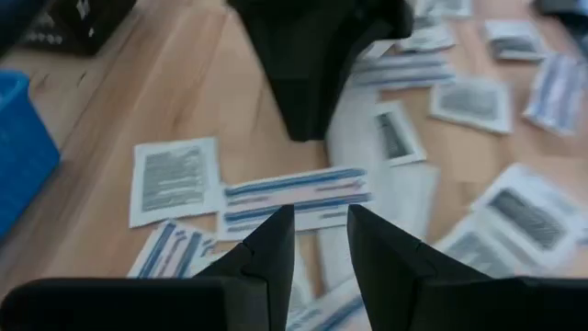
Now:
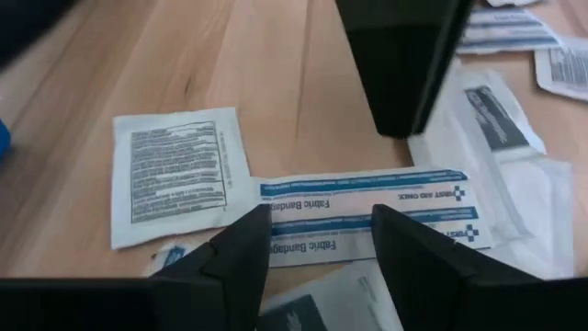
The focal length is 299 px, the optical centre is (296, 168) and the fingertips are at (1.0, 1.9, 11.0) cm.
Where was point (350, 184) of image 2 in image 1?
[284, 184]
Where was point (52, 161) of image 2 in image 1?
[86, 172]
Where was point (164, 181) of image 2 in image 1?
[164, 186]
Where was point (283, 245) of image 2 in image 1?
[237, 226]
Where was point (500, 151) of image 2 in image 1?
[391, 158]
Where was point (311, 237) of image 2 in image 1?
[255, 220]
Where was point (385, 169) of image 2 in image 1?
[308, 171]
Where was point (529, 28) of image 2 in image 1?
[434, 68]
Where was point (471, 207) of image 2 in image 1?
[364, 195]
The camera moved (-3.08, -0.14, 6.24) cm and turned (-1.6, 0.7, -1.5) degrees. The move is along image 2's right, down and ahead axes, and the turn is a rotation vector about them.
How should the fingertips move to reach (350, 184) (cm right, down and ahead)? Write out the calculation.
In image 1: (284, 184)
Lens distortion: small
Corrected for the turn = (284, 184) rotated by (1.6, -0.7, 1.5) degrees = (280, 175)
Disparity in x = 280 − 350 = -70 px
Pixels from centre = 280 − 296 = -16 px
Depth = (focal length × move right − pixels from centre × move ahead) ÷ disparity = (299 × (-3.08) − (-16) × 6.24) ÷ (-70) = (-920.92 − (-99.84)) ÷ (-70) = -821.08 ÷ (-70) = 11.7 cm
Right of the camera = (x − centre x) × depth ÷ focal length = (350 − 296) × 11.7 ÷ 299 = 2.1 cm
Down from the camera = (y − centre y) × depth ÷ focal length = (184 − 168) × 11.7 ÷ 299 = 0.6 cm
Offset = (right, down, depth) − fingertips = (2.1, 0.6, 11.7) − (1.0, 1.9, 11.0) = (1.1, -1.3, 0.7) cm
Between the fingers? maybe
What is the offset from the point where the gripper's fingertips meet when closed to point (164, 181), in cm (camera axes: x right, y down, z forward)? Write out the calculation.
In image 1: (164, 186)
Lens distortion: small
Corrected for the turn = (164, 186) rotated by (1.6, -0.7, 1.5) degrees = (159, 174)
Disparity in y = 174 − 181 = -7 px, too small to triangulate
Depth by eye ≈ 11.4 cm
Right of the camera = (x − centre x) × depth ÷ focal length = (164 − 296) × 11.4 ÷ 299 = -5.0 cm
Down from the camera = (y − centre y) × depth ÷ focal length = (181 − 168) × 11.4 ÷ 299 = 0.5 cm
Offset = (right, down, depth) − fingertips = (-5.0, 0.5, 11.4) − (1.0, 1.9, 11.0) = (-6.0, -1.4, 0.4) cm
Between the fingers? no
